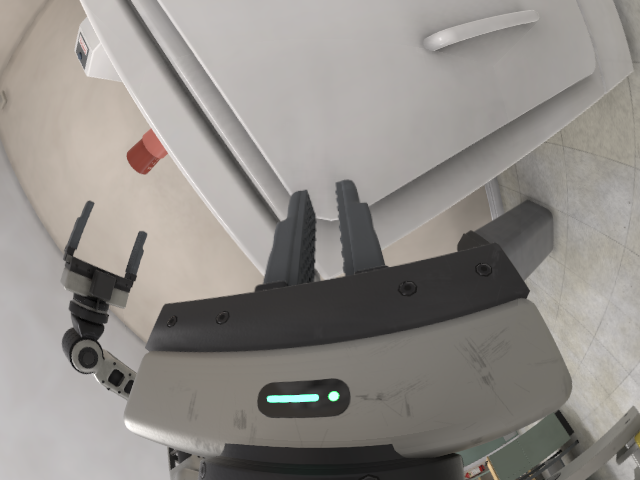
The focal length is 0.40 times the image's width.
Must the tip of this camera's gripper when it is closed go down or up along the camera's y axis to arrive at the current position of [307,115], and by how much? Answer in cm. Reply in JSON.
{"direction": "up", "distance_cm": 6.2}

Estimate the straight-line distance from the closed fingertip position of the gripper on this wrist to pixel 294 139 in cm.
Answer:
5.3

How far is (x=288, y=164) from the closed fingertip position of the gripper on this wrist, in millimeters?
46

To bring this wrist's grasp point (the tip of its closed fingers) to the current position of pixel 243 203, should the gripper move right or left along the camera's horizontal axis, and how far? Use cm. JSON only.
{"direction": "left", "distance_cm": 6.7}

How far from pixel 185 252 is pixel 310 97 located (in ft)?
3.708

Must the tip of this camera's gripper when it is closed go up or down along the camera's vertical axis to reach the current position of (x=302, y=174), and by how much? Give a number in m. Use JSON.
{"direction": "up", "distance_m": 0.023}

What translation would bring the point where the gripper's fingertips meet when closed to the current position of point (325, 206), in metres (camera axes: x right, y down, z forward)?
(0.001, -0.001, 0.040)

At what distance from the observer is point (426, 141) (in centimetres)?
17.8

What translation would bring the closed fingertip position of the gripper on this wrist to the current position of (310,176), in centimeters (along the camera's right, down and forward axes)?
(-1.0, -2.2, 3.0)

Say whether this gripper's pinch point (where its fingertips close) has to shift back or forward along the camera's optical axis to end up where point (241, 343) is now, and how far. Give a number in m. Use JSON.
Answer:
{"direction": "back", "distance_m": 0.092}

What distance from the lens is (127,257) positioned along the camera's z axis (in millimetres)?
1053

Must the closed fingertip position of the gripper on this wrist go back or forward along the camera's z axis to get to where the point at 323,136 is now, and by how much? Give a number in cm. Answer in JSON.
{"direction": "forward", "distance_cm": 1.8}

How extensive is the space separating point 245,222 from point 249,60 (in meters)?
0.130

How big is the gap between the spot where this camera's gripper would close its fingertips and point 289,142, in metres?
0.053

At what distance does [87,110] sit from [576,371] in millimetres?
3021

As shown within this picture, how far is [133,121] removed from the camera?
0.805m

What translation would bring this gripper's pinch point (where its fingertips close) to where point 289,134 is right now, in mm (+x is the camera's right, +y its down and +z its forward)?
(-24, -49, 15)

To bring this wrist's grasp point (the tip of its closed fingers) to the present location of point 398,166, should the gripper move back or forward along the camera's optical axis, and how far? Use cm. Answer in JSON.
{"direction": "forward", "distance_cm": 3.4}

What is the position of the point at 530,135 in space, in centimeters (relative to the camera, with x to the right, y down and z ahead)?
(24.1, -12.0, 20.7)

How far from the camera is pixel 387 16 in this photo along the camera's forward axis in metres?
0.133
